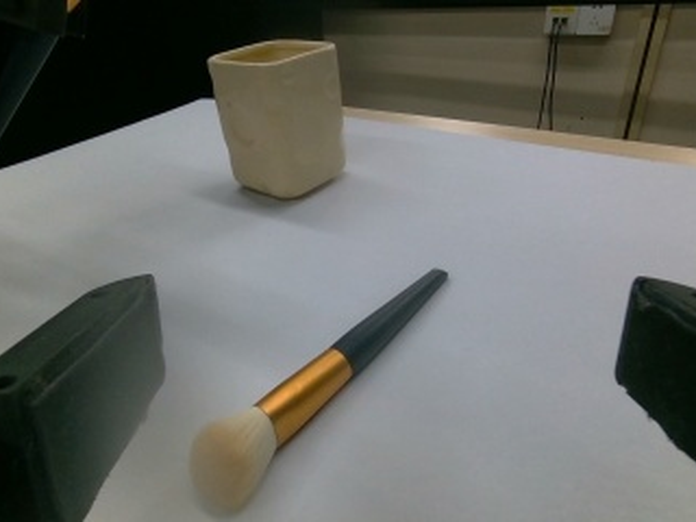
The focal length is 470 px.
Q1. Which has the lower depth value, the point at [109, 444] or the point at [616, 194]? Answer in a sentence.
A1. The point at [109, 444] is closest.

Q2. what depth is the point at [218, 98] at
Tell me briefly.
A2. Depth: 14.5 inches.

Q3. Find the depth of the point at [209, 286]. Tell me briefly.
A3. 11.7 inches.

